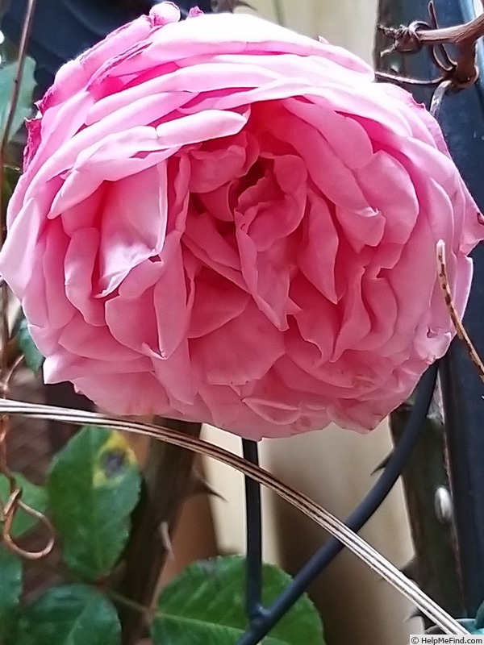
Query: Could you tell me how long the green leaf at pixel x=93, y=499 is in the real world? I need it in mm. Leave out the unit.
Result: 38
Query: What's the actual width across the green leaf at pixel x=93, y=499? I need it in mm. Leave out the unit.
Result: 22
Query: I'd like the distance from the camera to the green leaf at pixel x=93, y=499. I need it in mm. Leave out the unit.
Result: 284
